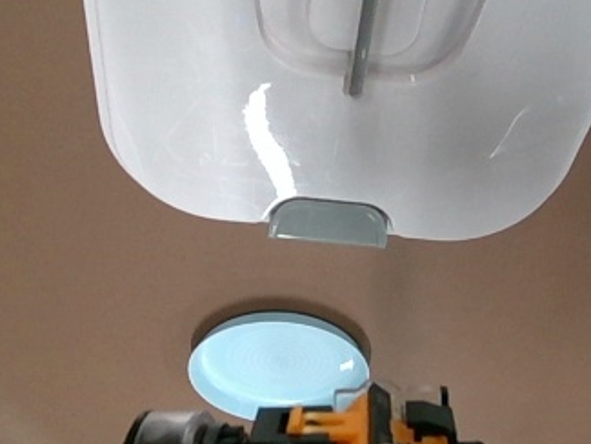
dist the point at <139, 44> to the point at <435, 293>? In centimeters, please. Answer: 42.5 cm
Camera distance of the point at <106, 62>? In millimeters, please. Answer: 319 mm
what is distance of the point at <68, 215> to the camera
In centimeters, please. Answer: 60.7 cm
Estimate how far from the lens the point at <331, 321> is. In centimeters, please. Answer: 69.3 cm
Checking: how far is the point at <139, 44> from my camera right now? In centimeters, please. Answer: 31.1 cm
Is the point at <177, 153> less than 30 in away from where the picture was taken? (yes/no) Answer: yes
